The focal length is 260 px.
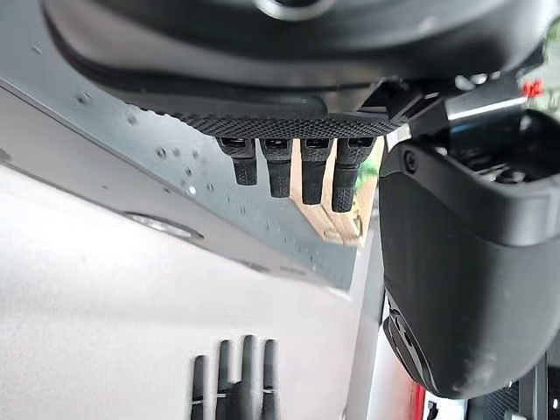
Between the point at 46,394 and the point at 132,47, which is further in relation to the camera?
the point at 46,394

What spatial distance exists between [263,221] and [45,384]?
2.108ft

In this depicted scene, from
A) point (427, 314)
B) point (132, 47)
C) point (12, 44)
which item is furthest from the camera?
point (12, 44)

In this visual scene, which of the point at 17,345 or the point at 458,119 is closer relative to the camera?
the point at 458,119

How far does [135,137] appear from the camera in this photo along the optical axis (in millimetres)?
307

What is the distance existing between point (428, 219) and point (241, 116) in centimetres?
5.8

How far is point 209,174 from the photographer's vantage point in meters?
0.415

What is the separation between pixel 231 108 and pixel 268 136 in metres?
0.040

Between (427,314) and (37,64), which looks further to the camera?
(37,64)

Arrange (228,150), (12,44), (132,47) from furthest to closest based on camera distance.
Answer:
(12,44) → (228,150) → (132,47)

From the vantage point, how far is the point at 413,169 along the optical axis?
0.071m

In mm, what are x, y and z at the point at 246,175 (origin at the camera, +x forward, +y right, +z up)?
(167, -29, 27)

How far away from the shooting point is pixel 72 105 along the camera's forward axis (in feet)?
0.837

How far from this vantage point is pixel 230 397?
220 millimetres

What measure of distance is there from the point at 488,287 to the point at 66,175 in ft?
1.783

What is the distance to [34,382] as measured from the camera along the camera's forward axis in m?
0.592

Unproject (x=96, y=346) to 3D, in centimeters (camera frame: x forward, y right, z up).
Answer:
(70.5, -51.6, -33.4)

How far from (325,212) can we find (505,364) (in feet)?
1.767

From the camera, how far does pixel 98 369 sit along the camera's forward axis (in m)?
0.711

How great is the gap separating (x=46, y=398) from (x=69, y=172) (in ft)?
1.917

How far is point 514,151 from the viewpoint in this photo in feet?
0.205

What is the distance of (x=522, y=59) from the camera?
5.1cm

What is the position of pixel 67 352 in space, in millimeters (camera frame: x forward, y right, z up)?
(649, -547, -323)
